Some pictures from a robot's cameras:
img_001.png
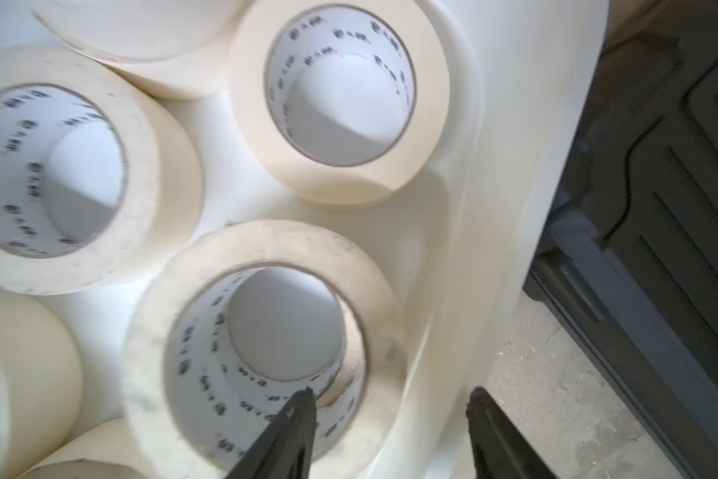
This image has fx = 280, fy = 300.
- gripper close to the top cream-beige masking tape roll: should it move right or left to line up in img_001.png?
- left
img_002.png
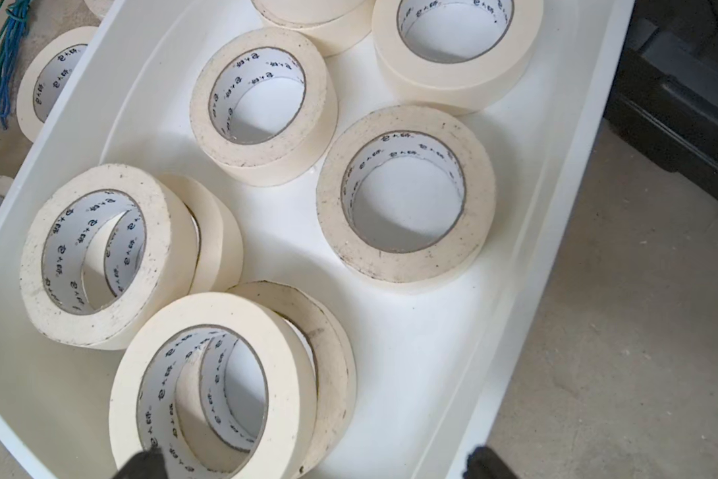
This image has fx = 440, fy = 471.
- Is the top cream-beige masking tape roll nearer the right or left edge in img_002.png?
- left
